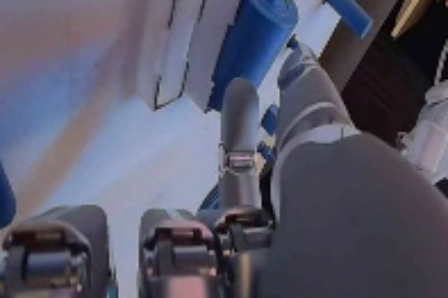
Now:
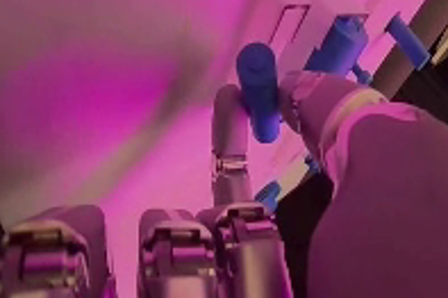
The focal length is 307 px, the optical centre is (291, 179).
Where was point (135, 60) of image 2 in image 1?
[21, 67]
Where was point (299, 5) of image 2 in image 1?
out of view
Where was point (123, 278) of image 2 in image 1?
hidden
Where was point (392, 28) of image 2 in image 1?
out of view
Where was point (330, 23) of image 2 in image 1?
out of view
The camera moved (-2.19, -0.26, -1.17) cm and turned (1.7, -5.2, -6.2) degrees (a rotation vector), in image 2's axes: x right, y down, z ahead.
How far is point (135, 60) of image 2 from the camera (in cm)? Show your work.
Match in image 1: (21, 67)
Lens distortion: too large to triangulate
Depth ≈ 9.1 cm
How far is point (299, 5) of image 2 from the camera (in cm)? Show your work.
Match in image 1: out of view, so can't triangulate
Depth ≈ 11.9 cm
